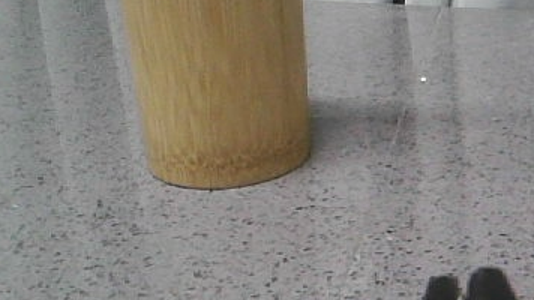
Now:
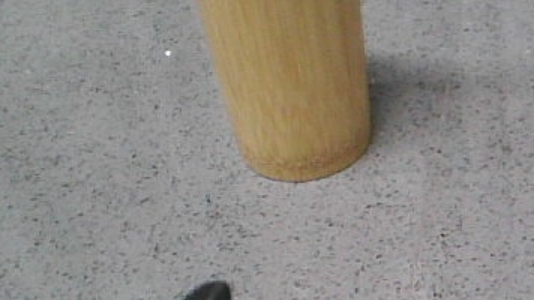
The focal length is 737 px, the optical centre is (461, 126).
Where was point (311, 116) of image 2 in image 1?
[234, 88]
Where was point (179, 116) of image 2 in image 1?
[83, 140]
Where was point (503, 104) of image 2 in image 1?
[462, 132]
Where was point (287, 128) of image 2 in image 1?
[204, 103]
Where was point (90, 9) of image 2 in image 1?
[7, 68]
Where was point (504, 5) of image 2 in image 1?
[462, 68]
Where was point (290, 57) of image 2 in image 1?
out of view
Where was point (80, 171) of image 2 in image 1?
out of view
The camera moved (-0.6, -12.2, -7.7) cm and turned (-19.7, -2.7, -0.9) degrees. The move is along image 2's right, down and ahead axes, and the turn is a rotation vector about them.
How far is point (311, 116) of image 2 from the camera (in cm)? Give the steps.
In image 1: (234, 88)
Lens distortion: small
Without the rotation = (234, 88) rotated by (19.7, 2.7, 0.9) degrees = (258, -183)
Disparity in y = -183 − 116 = -299 px
Pixels from centre = -183 − 126 = -309 px
Depth = (focal length × move down − pixels from centre × move ahead) / disparity = (737 × (-12.2) − (-309) × (-7.7)) / (-299) = (-8991.4 − 2379.3) / (-299) = -11370.7 / (-299) = 38.0 cm
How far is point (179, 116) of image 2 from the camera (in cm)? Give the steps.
In image 1: (83, 140)
Lens distortion: small
Without the rotation = (83, 140) rotated by (19.7, 2.7, 0.9) degrees = (108, -126)
Disparity in y = -126 − 116 = -242 px
Pixels from centre = -126 − 126 = -252 px
Depth = (focal length × move down − pixels from centre × move ahead) / disparity = (737 × (-12.2) − (-252) × (-7.7)) / (-242) = (-8991.4 − 1940.4) / (-242) = -10931.8 / (-242) = 45.2 cm
